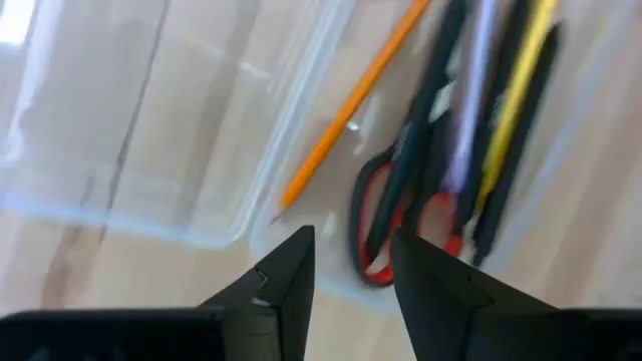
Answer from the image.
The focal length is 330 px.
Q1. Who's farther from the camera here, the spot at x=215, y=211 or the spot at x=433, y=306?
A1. The spot at x=215, y=211.

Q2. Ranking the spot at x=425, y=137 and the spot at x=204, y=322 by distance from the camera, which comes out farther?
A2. The spot at x=425, y=137.

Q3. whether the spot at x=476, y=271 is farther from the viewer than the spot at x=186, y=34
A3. No.

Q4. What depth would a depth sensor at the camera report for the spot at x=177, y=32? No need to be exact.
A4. 176mm.

